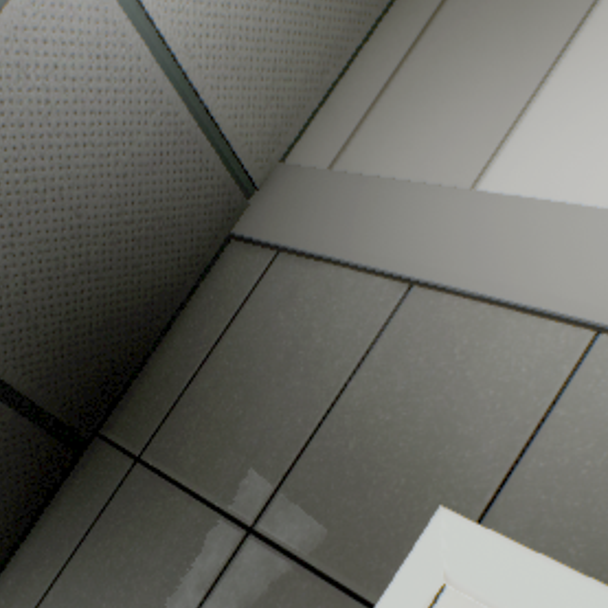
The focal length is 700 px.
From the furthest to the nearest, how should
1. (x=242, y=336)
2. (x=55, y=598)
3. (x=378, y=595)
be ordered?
(x=242, y=336)
(x=55, y=598)
(x=378, y=595)

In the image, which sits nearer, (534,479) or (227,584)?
(534,479)

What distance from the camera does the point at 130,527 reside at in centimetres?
191

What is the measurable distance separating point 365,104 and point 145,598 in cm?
172

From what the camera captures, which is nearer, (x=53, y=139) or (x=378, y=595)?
(x=378, y=595)

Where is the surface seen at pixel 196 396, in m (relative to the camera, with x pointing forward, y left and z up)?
(2.10, 0.33, -0.28)

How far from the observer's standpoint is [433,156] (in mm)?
2277

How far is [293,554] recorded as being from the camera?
65.6 inches

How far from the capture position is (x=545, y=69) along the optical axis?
2294mm

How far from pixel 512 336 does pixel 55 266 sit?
1199 mm

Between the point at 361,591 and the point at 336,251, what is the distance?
101 cm

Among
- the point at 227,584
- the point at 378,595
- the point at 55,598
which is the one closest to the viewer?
the point at 378,595

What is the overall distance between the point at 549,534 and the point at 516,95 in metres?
1.30

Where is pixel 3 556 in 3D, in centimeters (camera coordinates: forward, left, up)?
(197, 94, -78)

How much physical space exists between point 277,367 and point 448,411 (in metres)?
0.52

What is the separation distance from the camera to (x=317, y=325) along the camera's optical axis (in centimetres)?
208

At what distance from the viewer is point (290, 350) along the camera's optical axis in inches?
81.2

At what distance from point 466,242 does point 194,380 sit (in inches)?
33.4

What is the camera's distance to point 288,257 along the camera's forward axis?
2.29 metres

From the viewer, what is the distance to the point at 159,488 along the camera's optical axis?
6.40 feet

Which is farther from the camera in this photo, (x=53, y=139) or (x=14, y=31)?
(x=53, y=139)

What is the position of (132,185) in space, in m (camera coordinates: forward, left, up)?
(2.08, 0.50, 0.32)

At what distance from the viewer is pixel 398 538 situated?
1.59 meters
